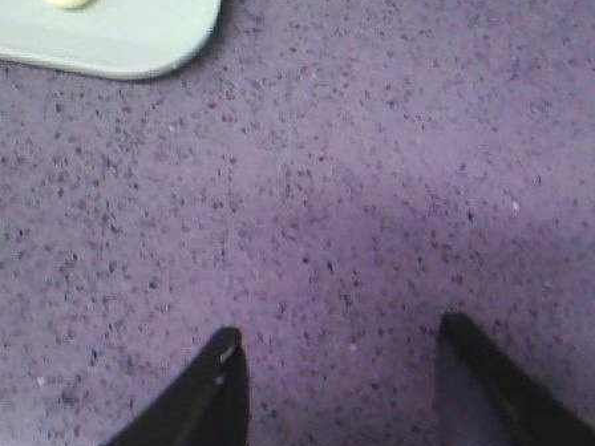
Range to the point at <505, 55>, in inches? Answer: ~10.6 in.
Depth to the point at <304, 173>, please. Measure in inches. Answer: ~9.9 in.
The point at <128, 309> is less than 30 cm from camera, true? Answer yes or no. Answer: Yes.
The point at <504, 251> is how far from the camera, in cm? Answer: ~24.8 cm.
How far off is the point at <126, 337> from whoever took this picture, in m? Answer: ~0.233 m.
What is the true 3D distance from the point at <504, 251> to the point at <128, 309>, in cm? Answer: ~14.0 cm.
